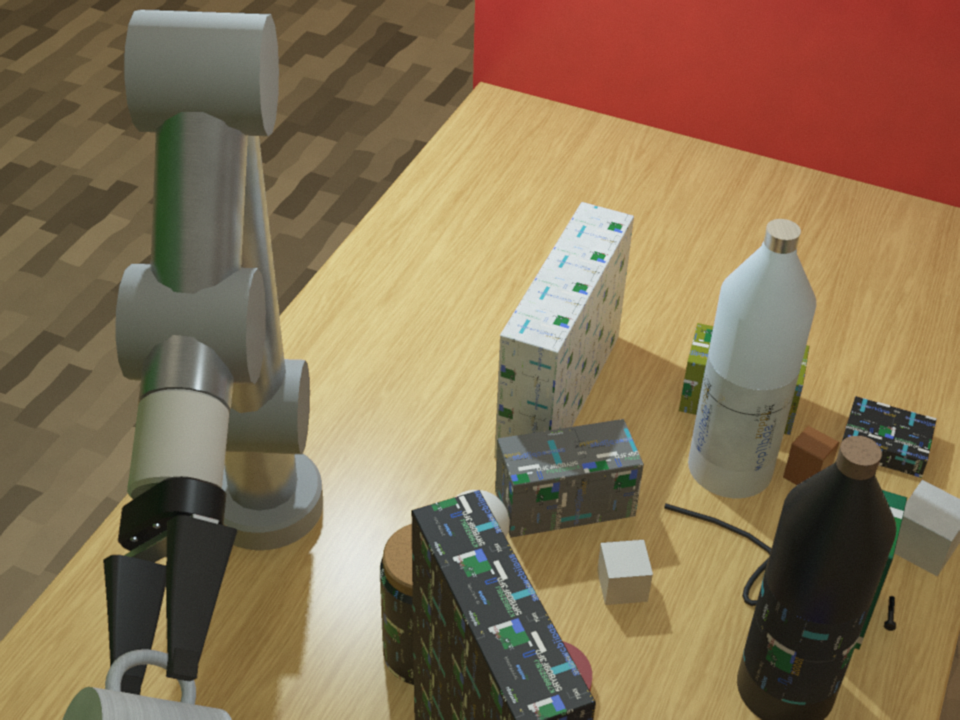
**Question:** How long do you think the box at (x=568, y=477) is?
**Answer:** Approximately 0.15 metres.

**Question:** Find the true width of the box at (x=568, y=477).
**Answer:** Approximately 0.10 metres.

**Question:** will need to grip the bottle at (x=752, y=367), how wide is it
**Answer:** Approximately 0.09 metres.

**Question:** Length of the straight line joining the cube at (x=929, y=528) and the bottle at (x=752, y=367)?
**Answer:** Approximately 0.23 metres.

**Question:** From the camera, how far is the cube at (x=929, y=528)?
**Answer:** Approximately 1.29 metres.

